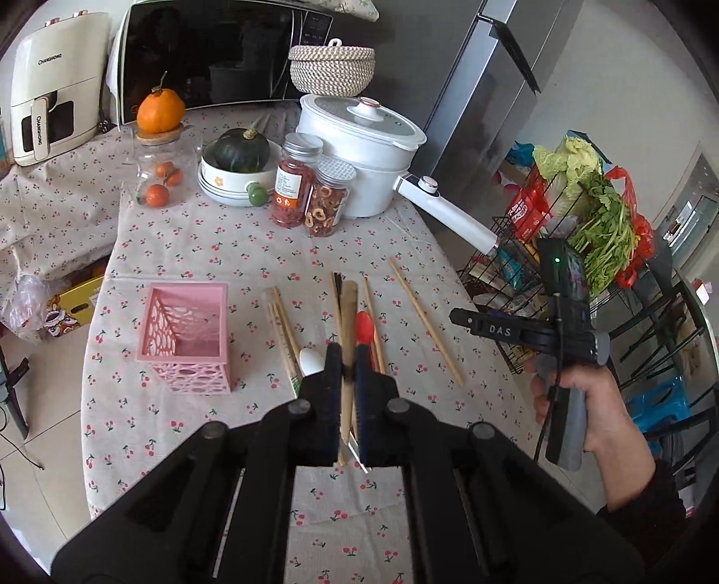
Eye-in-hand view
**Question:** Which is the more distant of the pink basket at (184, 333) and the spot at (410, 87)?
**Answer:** Looks like the spot at (410, 87).

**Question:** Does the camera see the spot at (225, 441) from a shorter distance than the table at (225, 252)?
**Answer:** yes

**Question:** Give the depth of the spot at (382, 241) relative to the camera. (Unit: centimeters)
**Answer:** It's roughly 49.1 centimeters from the lens.

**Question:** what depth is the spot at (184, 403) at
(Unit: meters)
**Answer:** 0.231 meters, roughly.

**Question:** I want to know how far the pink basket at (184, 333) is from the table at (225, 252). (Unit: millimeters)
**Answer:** Around 146 millimeters.

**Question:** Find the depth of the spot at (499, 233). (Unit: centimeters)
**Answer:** 50.8 centimeters from the camera.

